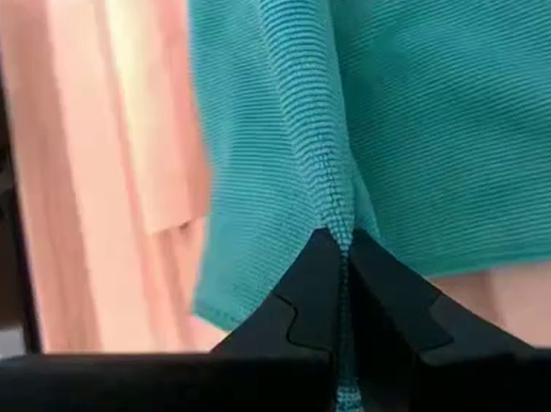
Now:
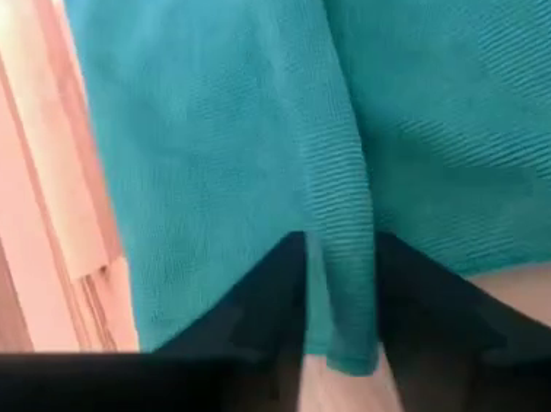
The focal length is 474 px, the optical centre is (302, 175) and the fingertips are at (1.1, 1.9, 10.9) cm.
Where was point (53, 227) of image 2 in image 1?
[135, 182]
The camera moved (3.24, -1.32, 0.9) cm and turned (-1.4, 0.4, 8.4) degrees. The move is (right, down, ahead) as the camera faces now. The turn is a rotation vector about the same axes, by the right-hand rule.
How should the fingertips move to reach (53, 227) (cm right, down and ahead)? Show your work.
Same point in image 1: (135, 182)
Lens distortion: small
With the camera's turn undone = (135, 182) rotated by (1.4, -0.4, -8.4) degrees = (133, 195)
Parallax in x = 133 − 53 = 80 px
Pixels from centre = 133 − 302 = -169 px
Depth = (focal length × move right − pixels from centre × move ahead) ÷ parallax = (474 × 3.24 − (-169) × 0.9) ÷ 80 = (1535.76 − (-152.1)) ÷ 80 = 1687.86 ÷ 80 = 21.1 cm
Right of the camera = (x − centre x) × depth ÷ focal length = (53 − 302) × 21.1 ÷ 474 = -11.1 cm
Down from the camera = (y − centre y) × depth ÷ focal length = (227 − 175) × 21.1 ÷ 474 = 2.3 cm
From the fingertips = (right, down, depth) − fingertips = (-11.1, 2.3, 21.1) − (1.1, 1.9, 10.9) = (-12.2, 0.4, 10.2) cm
Between the fingers? no
